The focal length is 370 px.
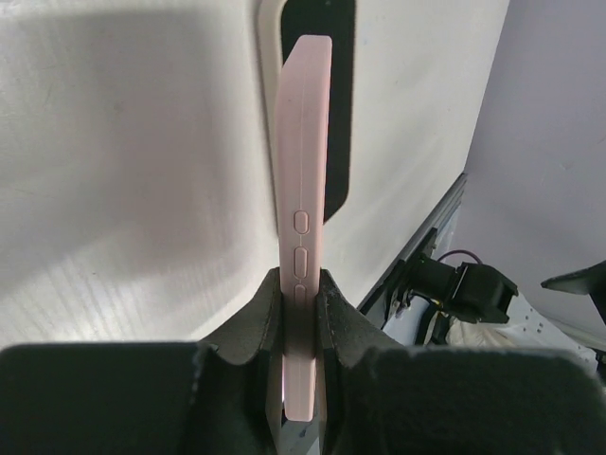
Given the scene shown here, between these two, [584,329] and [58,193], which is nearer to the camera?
[58,193]

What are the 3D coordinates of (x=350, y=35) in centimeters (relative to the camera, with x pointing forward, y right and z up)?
(21.7, 2.7, 11.6)

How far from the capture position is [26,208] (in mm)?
116

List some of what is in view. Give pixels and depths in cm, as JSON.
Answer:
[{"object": "pink rubbery phone case", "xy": [300, 141], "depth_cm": 8.7}]

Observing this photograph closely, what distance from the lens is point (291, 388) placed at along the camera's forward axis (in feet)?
0.40

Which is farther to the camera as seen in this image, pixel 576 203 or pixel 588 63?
pixel 576 203

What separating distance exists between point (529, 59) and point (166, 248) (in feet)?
2.38

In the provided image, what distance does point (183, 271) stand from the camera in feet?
0.60

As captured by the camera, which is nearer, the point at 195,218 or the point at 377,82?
the point at 195,218

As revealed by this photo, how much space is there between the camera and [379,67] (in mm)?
283

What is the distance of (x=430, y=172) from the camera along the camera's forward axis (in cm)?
52.6

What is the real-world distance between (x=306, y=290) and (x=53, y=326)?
0.10m

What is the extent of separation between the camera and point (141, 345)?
0.03m

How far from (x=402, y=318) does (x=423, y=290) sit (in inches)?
6.37

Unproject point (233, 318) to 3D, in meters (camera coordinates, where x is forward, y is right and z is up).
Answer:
(0.093, -0.018, -0.021)

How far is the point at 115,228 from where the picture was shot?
0.14 m

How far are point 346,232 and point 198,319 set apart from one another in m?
0.17

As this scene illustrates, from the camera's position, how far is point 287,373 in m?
0.12
